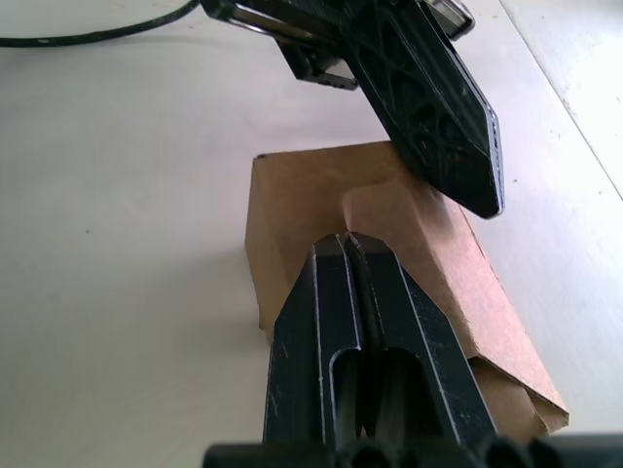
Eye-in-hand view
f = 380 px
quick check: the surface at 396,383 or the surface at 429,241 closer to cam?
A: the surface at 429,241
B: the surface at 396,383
B: the surface at 396,383
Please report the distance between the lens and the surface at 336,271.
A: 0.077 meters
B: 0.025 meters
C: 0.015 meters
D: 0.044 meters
A: 0.077 meters
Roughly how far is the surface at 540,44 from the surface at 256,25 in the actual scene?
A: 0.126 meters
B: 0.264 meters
B: 0.264 meters
